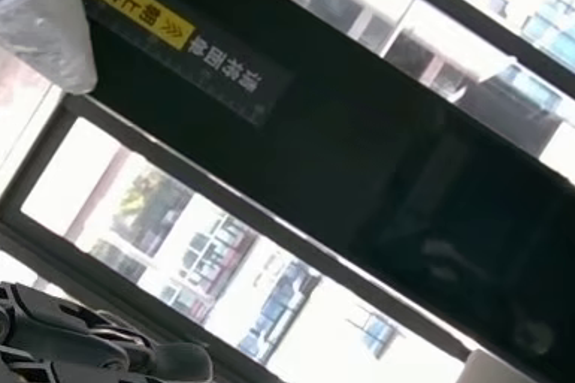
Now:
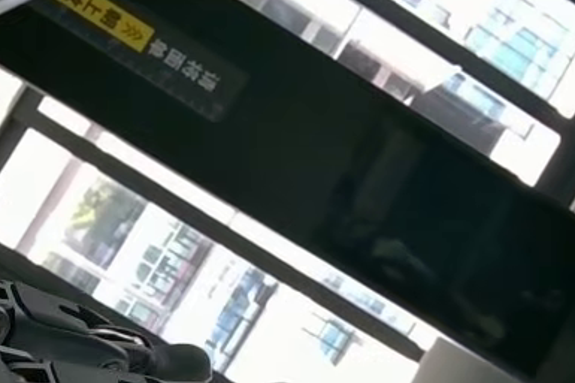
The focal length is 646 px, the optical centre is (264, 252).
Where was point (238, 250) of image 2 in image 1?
[282, 242]
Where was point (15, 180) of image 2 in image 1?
[63, 169]
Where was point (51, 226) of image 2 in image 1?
[100, 213]
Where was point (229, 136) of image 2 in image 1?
[268, 138]
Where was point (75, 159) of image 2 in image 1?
[124, 148]
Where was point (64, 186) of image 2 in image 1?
[113, 174]
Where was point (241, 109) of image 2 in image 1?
[281, 110]
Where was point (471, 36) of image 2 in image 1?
[528, 25]
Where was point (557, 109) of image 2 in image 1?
out of view
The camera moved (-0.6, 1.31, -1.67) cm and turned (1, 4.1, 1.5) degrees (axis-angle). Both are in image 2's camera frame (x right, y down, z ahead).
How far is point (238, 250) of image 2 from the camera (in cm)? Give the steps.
Same point in image 1: (282, 242)
Lens distortion: small
Corrected for the turn = (282, 242) rotated by (-1, -4.1, -1.5) degrees = (236, 253)
Disparity in y = 253 - 250 = 3 px, too small to triangulate
Depth by eye ~ 252.2 cm
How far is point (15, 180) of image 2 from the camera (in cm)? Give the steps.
Same point in image 1: (63, 169)
Lens distortion: small
Corrected for the turn = (63, 169) rotated by (-1, -4.1, -1.5) degrees = (9, 184)
Disparity in x = 9 - 15 = -6 px, too small to triangulate
Depth by eye ~ 242.8 cm
